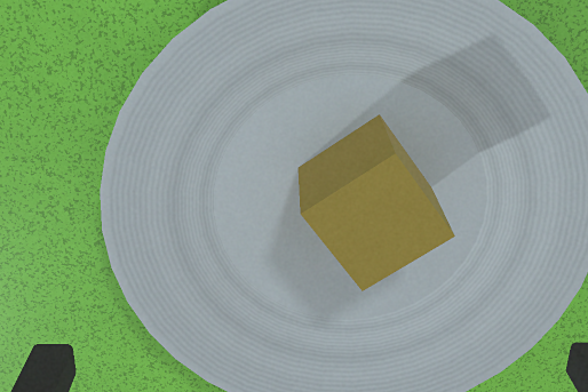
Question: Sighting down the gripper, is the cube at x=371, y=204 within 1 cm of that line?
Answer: no

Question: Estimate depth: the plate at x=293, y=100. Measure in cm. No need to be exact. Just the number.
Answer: 24

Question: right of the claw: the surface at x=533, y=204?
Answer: yes

